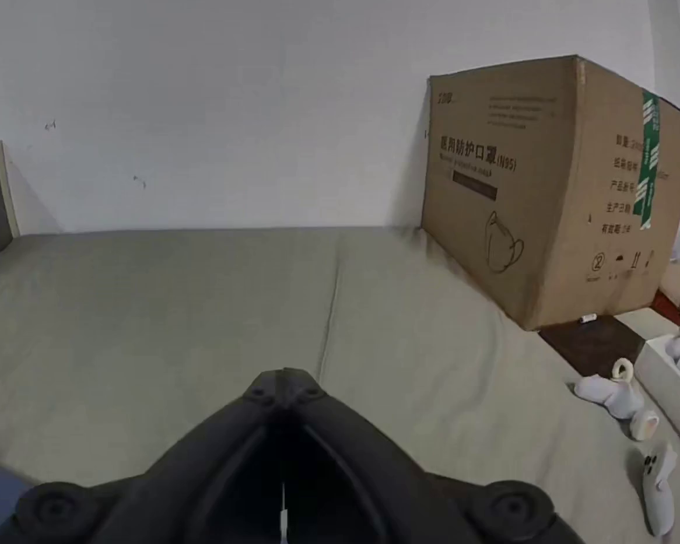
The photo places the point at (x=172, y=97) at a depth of 0.798 m.
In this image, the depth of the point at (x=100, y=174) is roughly 0.849 m.
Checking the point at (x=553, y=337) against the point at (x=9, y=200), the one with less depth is the point at (x=553, y=337).
